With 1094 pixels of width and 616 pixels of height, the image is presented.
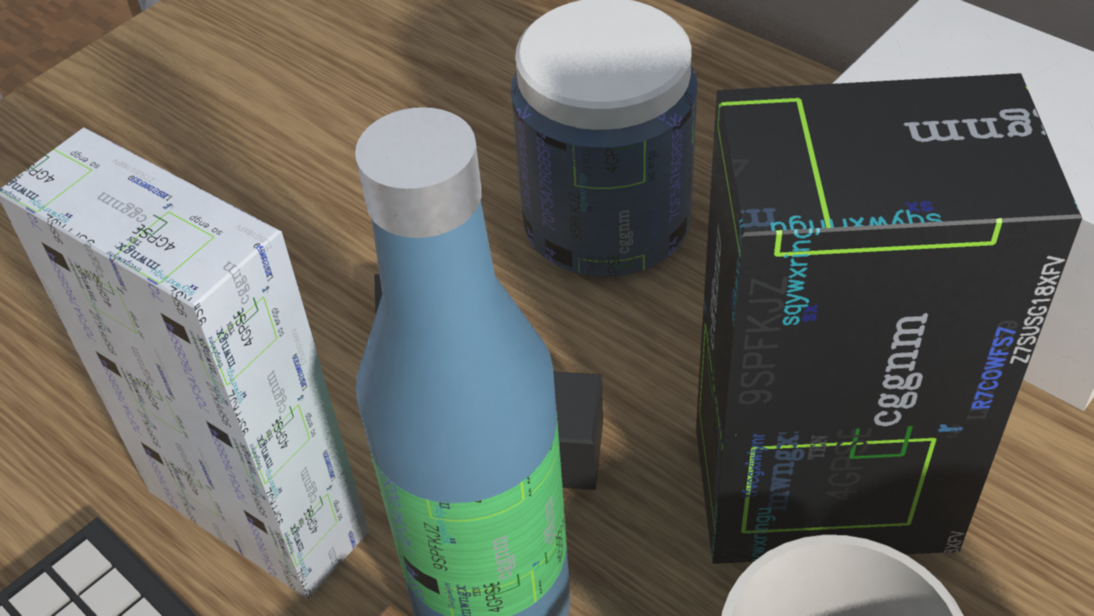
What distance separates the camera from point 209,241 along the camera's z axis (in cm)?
38.6

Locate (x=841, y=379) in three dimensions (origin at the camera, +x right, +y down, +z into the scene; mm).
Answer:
(94, 23, 414)

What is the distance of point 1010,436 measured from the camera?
1.746 ft

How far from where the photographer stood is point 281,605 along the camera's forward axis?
49.8 cm

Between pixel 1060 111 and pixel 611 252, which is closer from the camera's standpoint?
pixel 1060 111

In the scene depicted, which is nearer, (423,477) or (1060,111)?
(423,477)

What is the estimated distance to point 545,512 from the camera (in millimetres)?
417

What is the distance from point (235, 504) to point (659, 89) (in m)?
0.233

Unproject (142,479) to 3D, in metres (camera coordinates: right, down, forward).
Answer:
(-0.169, 0.072, 0.540)

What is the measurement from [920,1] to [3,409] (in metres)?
0.441

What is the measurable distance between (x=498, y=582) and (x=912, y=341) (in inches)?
6.09

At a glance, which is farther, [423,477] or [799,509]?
[799,509]

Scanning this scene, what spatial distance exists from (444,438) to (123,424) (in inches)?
7.09

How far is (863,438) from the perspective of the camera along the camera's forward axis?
439mm

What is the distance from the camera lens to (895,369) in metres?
0.411

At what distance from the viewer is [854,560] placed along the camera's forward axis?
0.416 meters

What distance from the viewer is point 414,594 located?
0.455m
